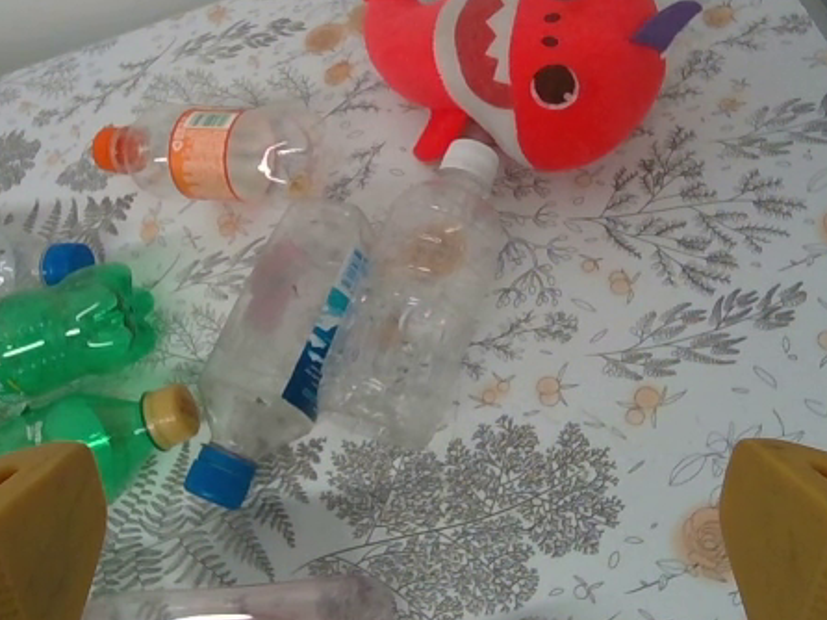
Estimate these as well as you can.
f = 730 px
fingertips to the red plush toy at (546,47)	31 cm
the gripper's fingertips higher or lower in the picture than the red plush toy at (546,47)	lower
